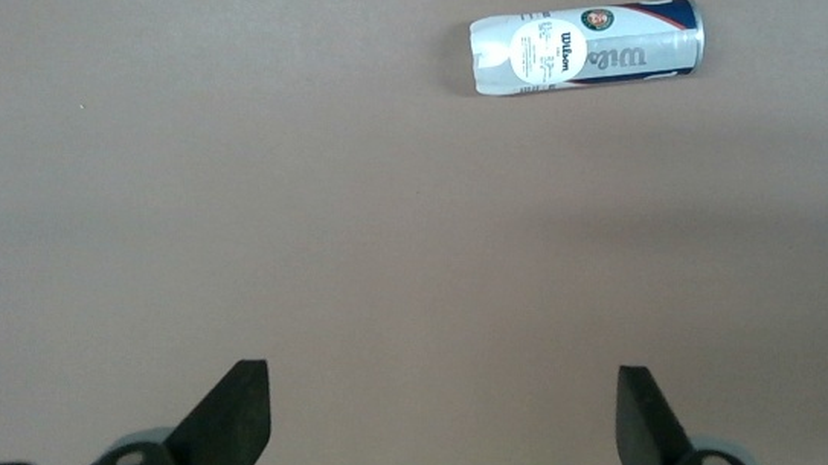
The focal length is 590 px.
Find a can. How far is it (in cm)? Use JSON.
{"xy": [641, 40], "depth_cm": 53.7}
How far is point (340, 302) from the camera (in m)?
0.659
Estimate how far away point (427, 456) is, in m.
0.692
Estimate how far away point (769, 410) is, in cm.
67.6
